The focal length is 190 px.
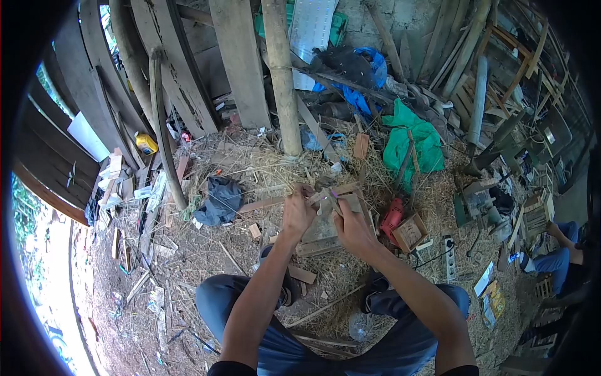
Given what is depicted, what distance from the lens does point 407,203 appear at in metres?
0.77

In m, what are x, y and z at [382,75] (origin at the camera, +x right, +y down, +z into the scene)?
(0.426, -0.672, 0.888)

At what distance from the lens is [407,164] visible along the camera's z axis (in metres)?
0.78

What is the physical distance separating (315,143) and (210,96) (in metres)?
0.68

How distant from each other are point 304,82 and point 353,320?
1209 millimetres

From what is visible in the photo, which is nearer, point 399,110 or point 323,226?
point 323,226

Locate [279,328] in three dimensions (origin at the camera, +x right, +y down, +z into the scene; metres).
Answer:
(-0.065, 0.309, 0.359)

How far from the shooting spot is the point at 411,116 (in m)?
0.77

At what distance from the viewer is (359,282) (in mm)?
707

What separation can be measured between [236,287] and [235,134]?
0.89 metres

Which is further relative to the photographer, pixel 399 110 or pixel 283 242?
pixel 399 110

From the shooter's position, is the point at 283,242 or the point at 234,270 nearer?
the point at 283,242

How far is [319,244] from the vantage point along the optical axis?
61.0 cm

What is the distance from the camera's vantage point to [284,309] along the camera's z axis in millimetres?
692

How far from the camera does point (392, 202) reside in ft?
2.50

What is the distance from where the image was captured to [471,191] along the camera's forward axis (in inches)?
24.44

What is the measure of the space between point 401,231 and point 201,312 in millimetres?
725

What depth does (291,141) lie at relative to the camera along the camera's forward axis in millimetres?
812

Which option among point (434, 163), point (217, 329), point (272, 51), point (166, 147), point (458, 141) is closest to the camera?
point (217, 329)

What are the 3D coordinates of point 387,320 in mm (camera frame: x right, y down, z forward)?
(340, 543, 644)

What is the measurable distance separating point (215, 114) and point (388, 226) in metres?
1.08

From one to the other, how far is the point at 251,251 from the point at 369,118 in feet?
2.78

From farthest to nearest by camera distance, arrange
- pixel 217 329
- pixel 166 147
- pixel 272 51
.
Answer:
1. pixel 166 147
2. pixel 272 51
3. pixel 217 329
